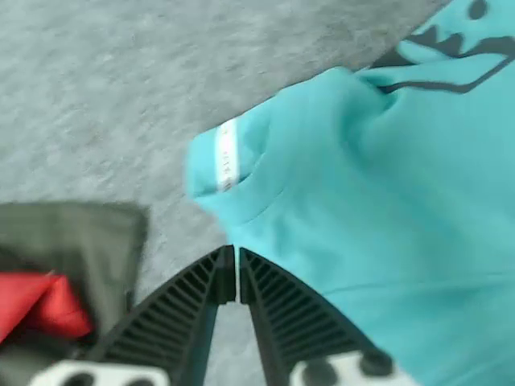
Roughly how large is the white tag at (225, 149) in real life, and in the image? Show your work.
Physical size ≈ 3.9 cm
Opposite edges: (224, 122), (228, 189)
Size in the image = sqrt((228 - 224)^2 + (189 - 122)^2) = 67 px
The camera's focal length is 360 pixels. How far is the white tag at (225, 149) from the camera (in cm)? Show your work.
Depth = focal length * physical size / size in the image = 360 * 3.9 / 67 = 21.0 cm
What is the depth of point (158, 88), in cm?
23.4
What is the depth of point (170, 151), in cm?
22.8
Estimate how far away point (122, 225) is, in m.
0.218
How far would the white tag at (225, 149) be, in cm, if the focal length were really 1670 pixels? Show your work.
Depth = focal length * physical size / size in the image = 1670 * 3.9 / 67 = 97.2 cm
